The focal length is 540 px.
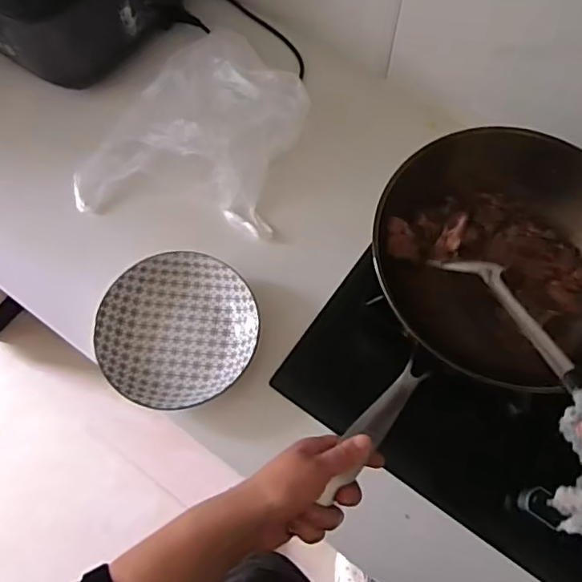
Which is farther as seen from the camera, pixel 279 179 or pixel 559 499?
pixel 279 179

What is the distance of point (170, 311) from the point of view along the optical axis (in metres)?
0.735

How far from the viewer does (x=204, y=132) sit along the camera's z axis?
2.512 ft

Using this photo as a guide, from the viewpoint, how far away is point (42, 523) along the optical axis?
1.461 m

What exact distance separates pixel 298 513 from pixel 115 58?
772 millimetres

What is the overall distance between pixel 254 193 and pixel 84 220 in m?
0.518

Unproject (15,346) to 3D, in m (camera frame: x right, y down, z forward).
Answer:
(-0.783, 0.158, 1.541)

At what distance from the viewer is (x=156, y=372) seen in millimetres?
701

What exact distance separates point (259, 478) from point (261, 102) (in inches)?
21.41

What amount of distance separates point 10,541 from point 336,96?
1.405 metres

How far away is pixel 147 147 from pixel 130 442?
3.213ft

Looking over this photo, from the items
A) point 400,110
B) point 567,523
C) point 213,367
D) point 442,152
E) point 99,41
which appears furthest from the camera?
point 400,110

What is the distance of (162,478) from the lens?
149.8 cm

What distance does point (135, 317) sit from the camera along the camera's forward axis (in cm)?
72.6

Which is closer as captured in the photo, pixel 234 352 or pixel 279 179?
pixel 234 352

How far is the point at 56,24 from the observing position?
725mm

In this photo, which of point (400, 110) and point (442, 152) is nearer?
point (442, 152)

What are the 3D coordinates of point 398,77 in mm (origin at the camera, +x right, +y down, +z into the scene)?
(173, -345, 876)

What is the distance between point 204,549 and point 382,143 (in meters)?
0.729

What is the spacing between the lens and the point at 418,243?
64.1 cm

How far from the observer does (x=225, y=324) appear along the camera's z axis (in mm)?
724

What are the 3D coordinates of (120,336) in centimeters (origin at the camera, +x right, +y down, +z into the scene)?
(-22.2, 5.9, 70.8)

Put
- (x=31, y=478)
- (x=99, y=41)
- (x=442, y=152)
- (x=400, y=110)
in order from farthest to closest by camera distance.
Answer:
(x=31, y=478) → (x=400, y=110) → (x=99, y=41) → (x=442, y=152)
